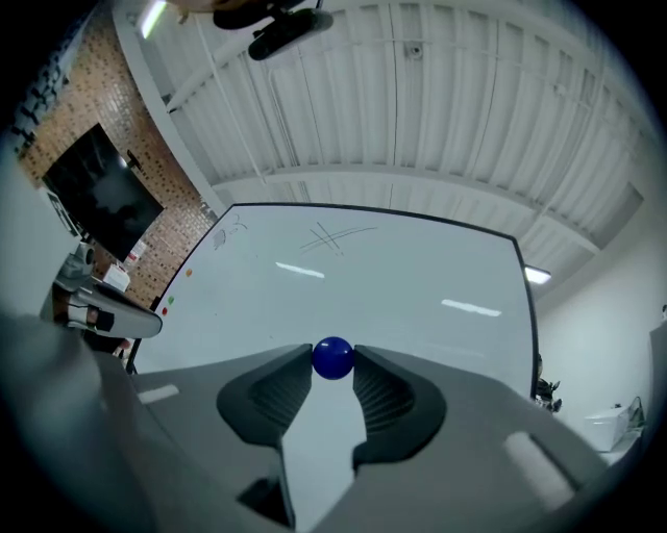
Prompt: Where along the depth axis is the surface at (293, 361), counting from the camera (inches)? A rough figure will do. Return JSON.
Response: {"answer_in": 3}

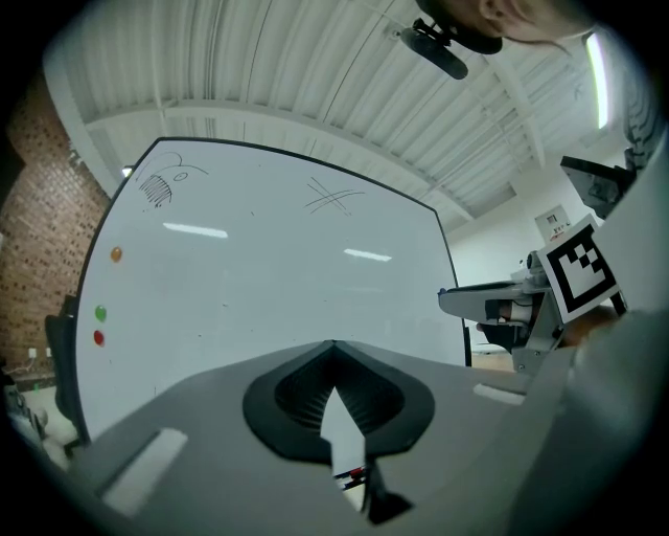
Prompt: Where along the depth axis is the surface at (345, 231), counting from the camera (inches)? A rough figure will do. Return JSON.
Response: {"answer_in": 17}

